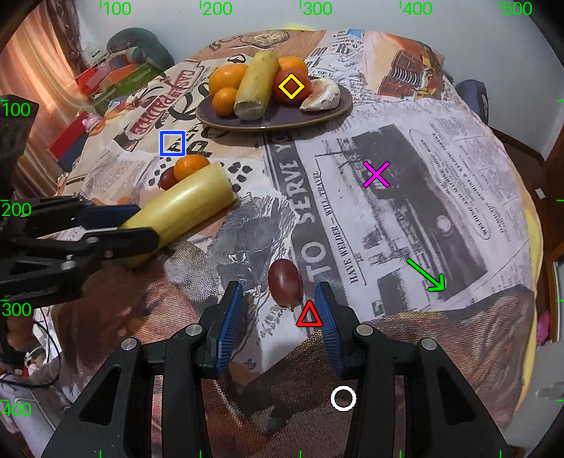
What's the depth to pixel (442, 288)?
4.5 inches.
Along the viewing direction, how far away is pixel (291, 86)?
Close to 8.7 inches.
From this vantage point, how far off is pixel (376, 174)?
Pixel (376, 174) sits about 6.7 inches away.
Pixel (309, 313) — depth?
Maybe 4.8 inches.
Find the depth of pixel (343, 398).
Estimated at 3.5 inches.
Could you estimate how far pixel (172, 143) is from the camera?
It's 9.7 inches away.
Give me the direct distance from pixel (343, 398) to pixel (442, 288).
~3.6 inches
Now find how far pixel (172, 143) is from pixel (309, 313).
~10.1 inches
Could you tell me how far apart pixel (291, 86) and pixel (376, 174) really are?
I'd say 5.8 inches.
